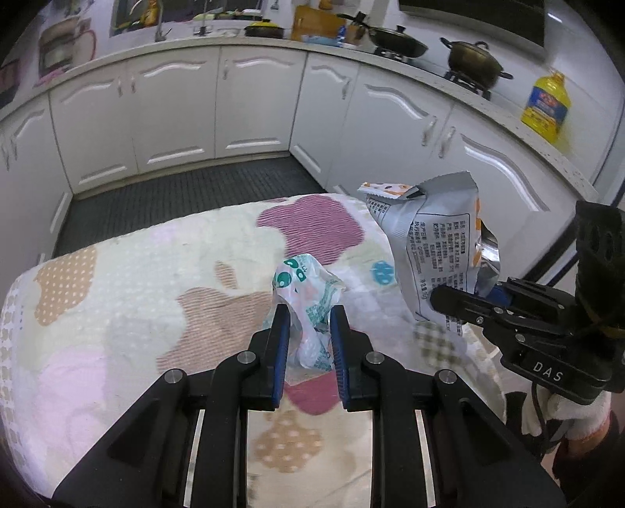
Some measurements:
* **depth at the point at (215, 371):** 70 millimetres
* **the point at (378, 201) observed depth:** 131 millimetres
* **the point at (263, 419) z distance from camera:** 147 millimetres
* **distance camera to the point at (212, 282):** 216 millimetres
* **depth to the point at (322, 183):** 1198 millimetres
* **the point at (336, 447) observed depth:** 140 millimetres
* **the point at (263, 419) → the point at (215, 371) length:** 113 millimetres
